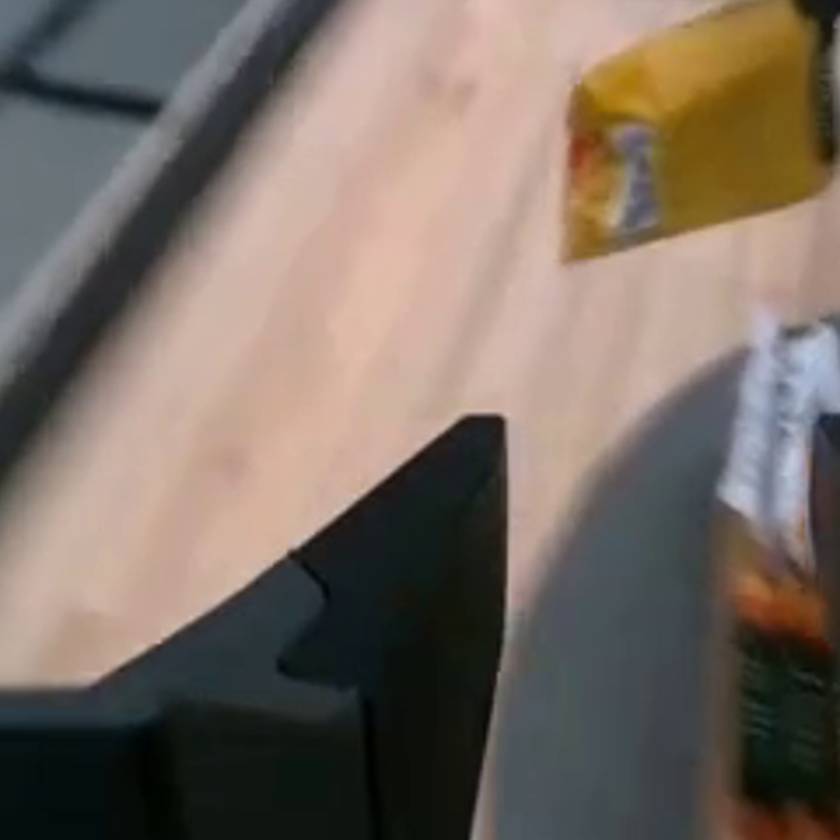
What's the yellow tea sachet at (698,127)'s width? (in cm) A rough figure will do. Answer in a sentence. My estimate is 6 centimetres.
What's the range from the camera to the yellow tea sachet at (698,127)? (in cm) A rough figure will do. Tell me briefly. 25 centimetres, roughly.
